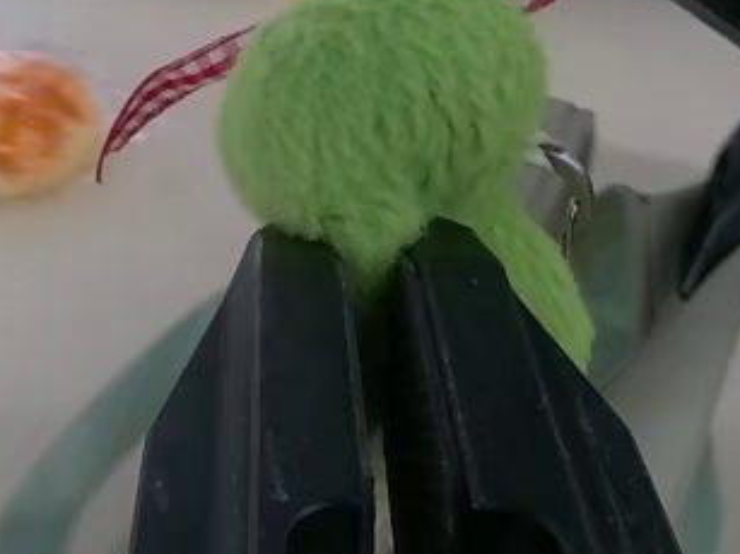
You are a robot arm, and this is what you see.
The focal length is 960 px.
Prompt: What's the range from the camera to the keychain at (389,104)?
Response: around 0.088 m

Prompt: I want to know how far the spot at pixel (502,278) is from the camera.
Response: around 0.080 m

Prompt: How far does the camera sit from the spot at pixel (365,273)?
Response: around 0.085 m

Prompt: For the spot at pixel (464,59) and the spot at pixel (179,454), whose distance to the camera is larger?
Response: the spot at pixel (464,59)

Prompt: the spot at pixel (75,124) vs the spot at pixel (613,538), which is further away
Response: the spot at pixel (75,124)

